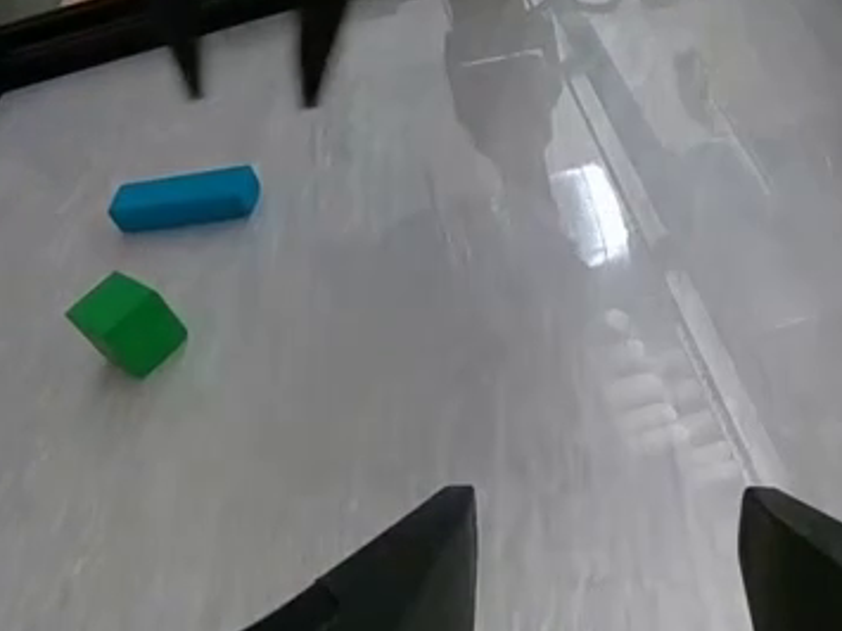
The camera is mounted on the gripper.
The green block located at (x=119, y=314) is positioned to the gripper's left.
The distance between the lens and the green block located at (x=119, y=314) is three hundred twenty-three millimetres.
